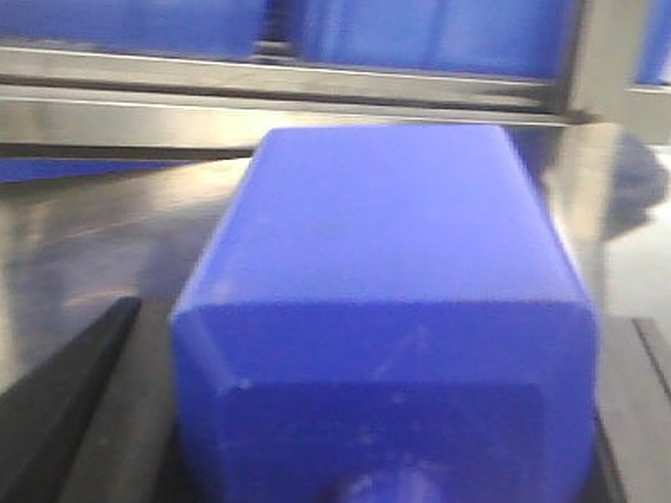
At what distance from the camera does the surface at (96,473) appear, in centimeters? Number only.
8.3
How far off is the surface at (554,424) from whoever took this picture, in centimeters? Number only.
8.4
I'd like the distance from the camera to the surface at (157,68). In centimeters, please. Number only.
72.0
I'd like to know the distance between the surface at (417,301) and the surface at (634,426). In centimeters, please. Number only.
2.9
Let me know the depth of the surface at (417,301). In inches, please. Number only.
3.2
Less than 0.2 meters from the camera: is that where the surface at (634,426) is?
yes
